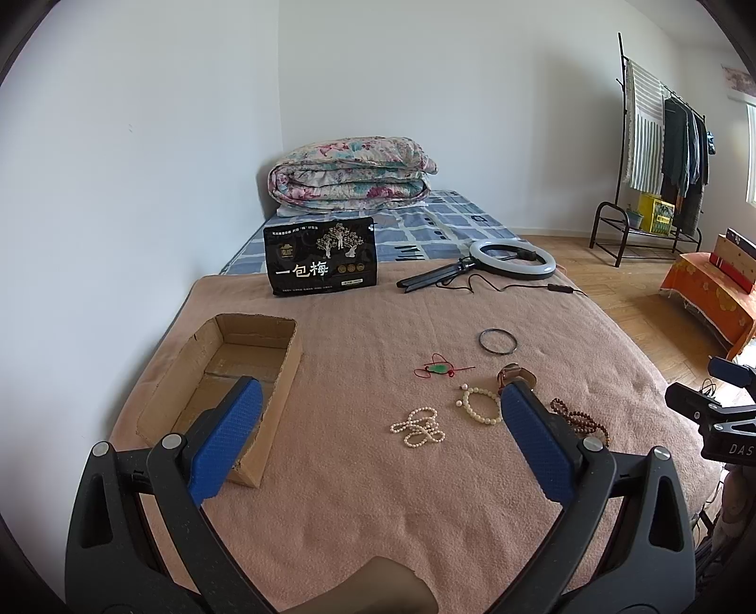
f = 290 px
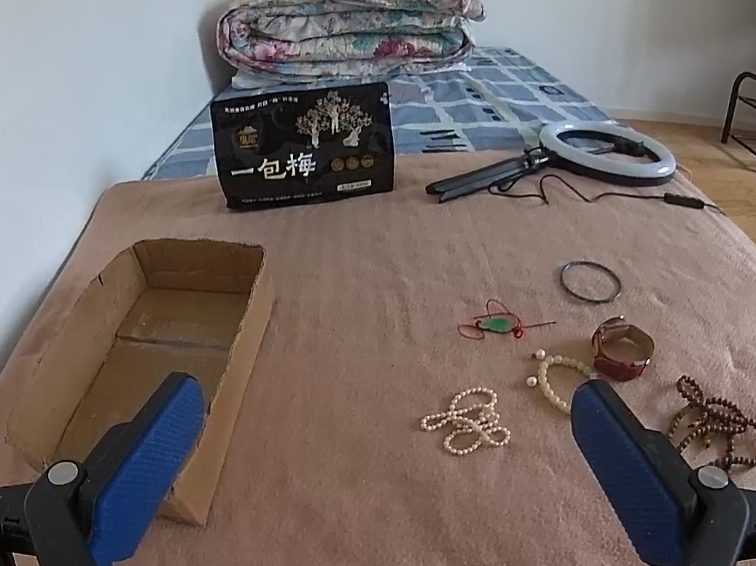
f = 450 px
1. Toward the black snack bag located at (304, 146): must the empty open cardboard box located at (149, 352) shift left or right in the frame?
right
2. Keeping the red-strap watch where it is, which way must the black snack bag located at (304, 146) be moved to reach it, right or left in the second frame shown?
right
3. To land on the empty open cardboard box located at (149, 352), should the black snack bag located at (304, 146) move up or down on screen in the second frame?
down
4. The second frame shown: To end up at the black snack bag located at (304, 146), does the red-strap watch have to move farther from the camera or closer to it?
farther
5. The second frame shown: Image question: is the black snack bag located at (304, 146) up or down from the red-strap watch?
up
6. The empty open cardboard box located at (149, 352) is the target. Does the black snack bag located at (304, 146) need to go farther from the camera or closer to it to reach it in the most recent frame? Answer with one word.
closer
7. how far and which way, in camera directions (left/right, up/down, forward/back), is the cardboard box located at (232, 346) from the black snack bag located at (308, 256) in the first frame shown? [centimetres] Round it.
11 left, then 17 down, then 13 back
